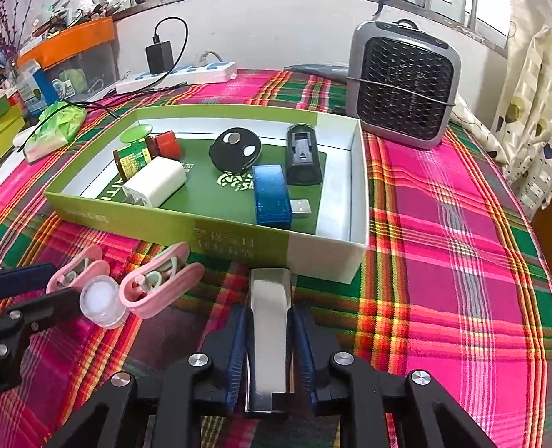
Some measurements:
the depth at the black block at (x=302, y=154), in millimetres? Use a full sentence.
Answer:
The distance between the lens and the black block at (x=302, y=154) is 186mm.
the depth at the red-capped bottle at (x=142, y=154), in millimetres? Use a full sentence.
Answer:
The distance between the lens and the red-capped bottle at (x=142, y=154) is 183mm.
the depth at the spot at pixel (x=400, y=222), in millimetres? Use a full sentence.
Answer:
The distance between the lens and the spot at pixel (x=400, y=222) is 171mm.
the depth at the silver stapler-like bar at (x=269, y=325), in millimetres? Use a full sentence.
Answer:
The distance between the lens and the silver stapler-like bar at (x=269, y=325) is 111mm.
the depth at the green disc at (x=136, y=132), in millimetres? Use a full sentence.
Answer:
The distance between the lens and the green disc at (x=136, y=132) is 199mm.
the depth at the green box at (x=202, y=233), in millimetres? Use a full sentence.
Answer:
The distance between the lens and the green box at (x=202, y=233) is 132mm.
